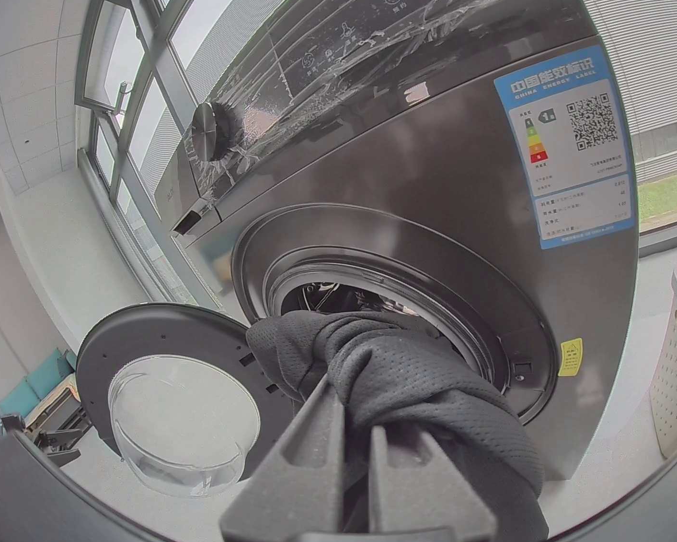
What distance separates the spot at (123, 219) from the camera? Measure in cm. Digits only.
285.5
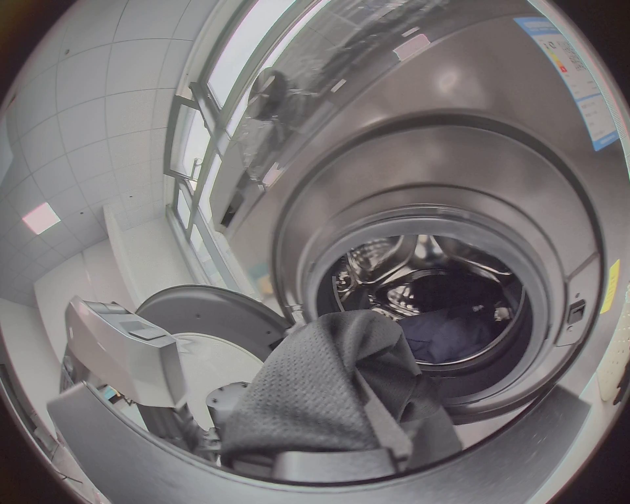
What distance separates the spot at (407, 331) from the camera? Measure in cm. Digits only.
34.9
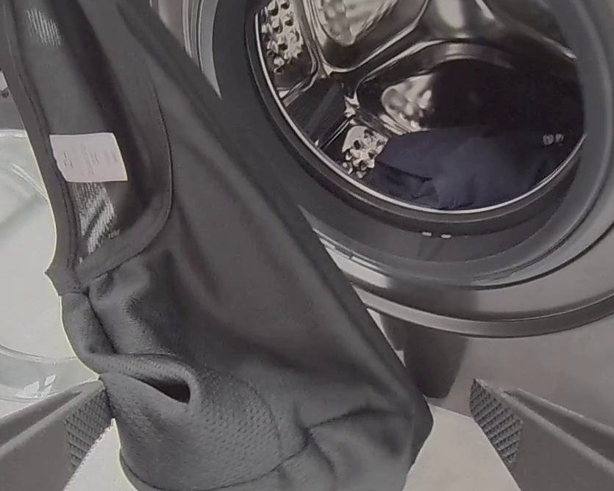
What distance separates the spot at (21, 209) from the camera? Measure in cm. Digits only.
31.6
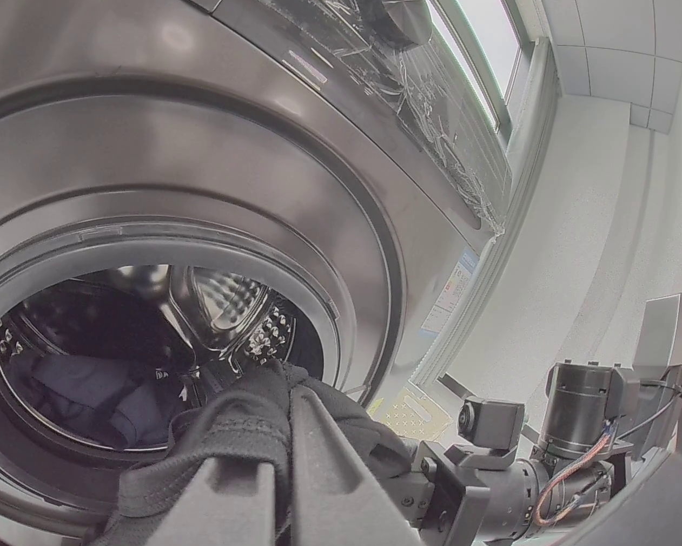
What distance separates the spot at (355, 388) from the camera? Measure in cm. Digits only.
30.5
